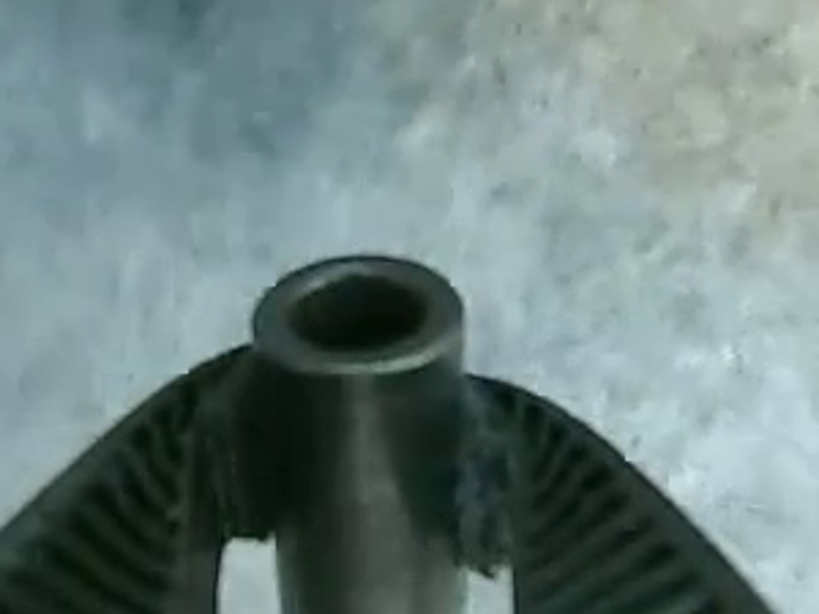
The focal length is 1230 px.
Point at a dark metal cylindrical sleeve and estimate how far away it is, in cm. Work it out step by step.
Pixel: (361, 380)
Edge pixels: (279, 462), (456, 464)
Apparent size = √((456 - 279)² + (464 - 462)²) = 177 px
Actual size ≈ 1.6 cm
Distance = focal length · actual size / apparent size = 1230 · 1.6 / 177 = 11.1 cm
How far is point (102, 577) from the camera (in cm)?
9.3
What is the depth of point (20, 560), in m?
0.09
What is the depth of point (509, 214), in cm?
17.5
